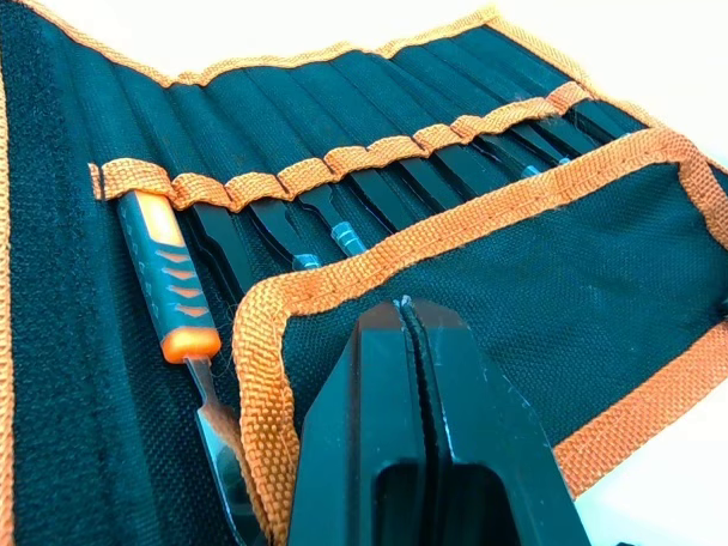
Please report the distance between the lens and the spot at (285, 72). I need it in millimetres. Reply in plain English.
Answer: The spot at (285, 72) lies at roughly 168mm from the camera.
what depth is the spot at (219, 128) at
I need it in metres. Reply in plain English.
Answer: The z-distance from the camera to the spot at (219, 128) is 0.137m.
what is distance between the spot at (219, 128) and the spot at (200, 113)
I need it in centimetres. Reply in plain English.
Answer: The spot at (219, 128) and the spot at (200, 113) sit about 1.0cm from each other.
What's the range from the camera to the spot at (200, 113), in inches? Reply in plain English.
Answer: From where the picture was taken, the spot at (200, 113) is about 5.6in away.
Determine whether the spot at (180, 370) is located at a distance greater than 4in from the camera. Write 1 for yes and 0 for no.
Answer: 0
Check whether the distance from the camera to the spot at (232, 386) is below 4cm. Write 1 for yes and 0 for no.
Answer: 0
